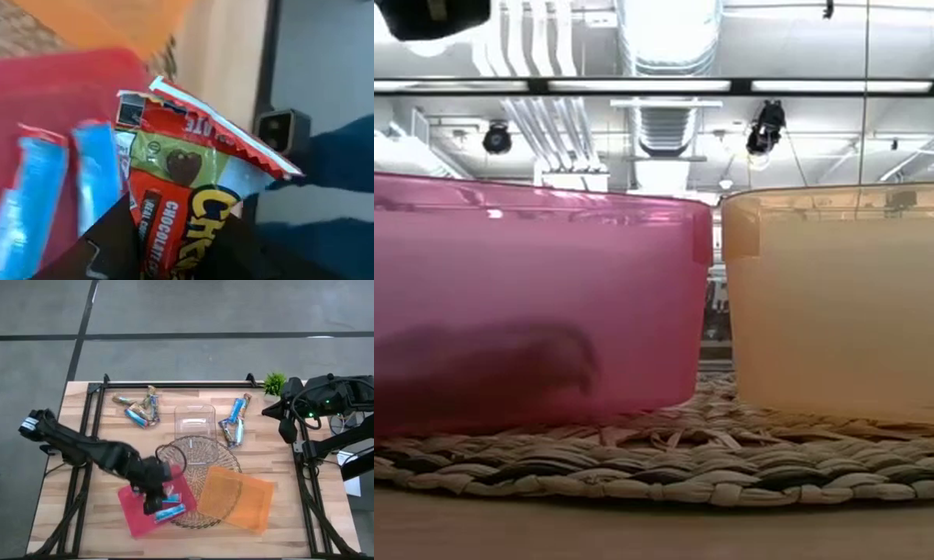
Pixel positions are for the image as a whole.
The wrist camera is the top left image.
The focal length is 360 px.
Measured point to point, the surface at [154, 265] and the surface at [368, 30] are 1.968 meters apart.
The distance from the camera to the red-and-green wrapped granola bar near [195, 181] is 0.076 meters.
From the red-and-green wrapped granola bar near [195, 181] to the surface at [76, 270] it is 0.030 meters.
